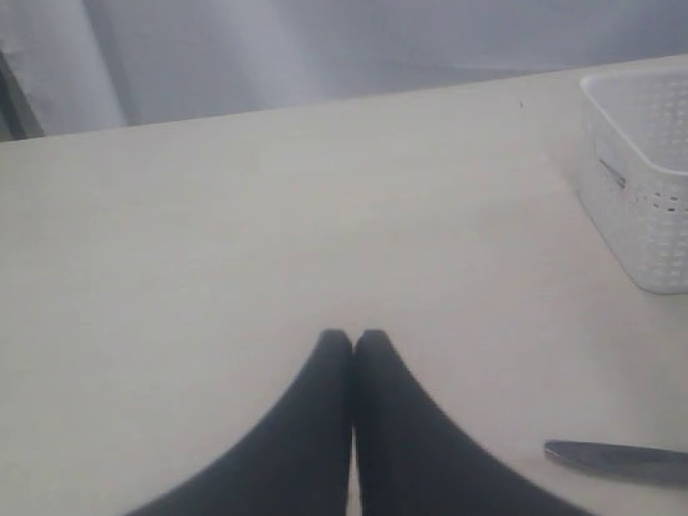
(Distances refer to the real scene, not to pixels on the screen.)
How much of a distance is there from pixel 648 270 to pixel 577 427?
12.1cm

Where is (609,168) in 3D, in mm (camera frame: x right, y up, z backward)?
(174, 59, -398)

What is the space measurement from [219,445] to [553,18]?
1.954 feet

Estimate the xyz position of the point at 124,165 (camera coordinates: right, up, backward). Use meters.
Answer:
(-0.205, 0.087, -0.577)

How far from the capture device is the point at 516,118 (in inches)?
22.92

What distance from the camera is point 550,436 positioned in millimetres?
306

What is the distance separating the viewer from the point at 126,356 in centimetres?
37.8

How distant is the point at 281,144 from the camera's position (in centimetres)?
58.2

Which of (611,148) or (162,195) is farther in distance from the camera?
(162,195)

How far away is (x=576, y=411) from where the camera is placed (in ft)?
1.036

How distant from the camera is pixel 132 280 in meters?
0.436

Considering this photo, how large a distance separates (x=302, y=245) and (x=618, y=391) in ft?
0.750

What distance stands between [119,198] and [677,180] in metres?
0.422

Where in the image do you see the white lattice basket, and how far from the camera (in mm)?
(672, 188), 333 mm

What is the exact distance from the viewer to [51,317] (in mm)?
413

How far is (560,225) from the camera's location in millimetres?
440

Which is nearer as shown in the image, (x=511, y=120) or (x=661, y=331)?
(x=661, y=331)

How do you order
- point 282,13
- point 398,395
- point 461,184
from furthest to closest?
1. point 282,13
2. point 461,184
3. point 398,395
